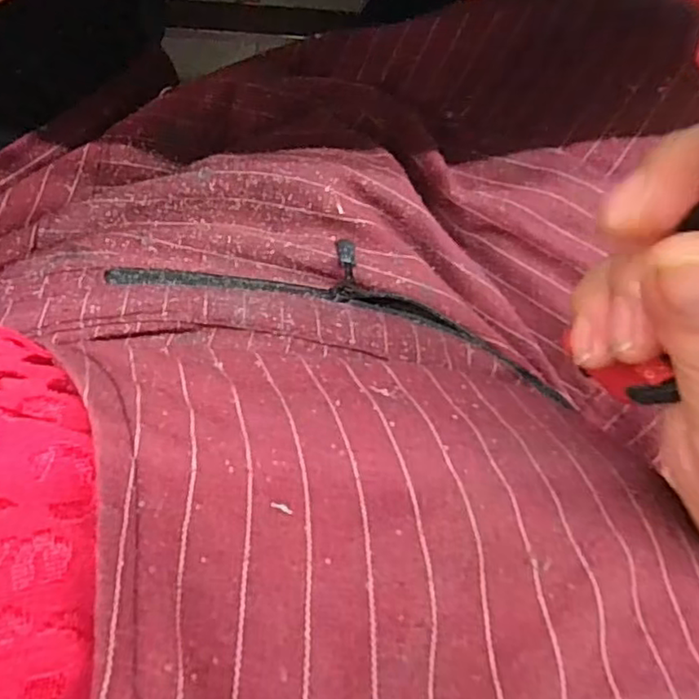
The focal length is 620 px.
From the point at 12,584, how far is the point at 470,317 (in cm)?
20.4

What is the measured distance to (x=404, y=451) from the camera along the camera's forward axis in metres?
0.159

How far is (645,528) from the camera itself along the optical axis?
0.169 m

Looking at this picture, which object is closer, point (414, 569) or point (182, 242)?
point (414, 569)

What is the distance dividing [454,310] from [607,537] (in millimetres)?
128

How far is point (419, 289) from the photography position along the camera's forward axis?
10.49 inches

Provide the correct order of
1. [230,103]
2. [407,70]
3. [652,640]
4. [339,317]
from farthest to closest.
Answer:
[407,70]
[230,103]
[339,317]
[652,640]

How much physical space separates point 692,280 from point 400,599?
8.1 centimetres

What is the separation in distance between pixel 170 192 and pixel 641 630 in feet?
0.657

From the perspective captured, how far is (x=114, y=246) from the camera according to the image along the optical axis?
0.225 m

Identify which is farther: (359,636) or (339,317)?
(339,317)

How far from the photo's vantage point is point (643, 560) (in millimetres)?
161

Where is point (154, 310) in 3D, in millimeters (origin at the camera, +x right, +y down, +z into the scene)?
(-62, -13, 193)

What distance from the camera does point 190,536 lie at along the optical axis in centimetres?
12.7

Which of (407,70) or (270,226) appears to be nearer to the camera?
(270,226)

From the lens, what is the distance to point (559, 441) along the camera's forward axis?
184 mm

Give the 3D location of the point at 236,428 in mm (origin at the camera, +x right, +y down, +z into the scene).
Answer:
(-27, 17, 148)

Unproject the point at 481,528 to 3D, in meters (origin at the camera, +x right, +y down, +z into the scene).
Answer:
(0.027, 0.036, 0.149)

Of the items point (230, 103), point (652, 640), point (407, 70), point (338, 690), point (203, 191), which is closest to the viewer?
point (338, 690)

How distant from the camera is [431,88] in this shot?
1.042 feet

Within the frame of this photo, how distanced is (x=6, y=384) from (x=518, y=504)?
12.0 cm

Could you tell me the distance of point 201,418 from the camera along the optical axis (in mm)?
147

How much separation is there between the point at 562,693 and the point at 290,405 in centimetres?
7.6
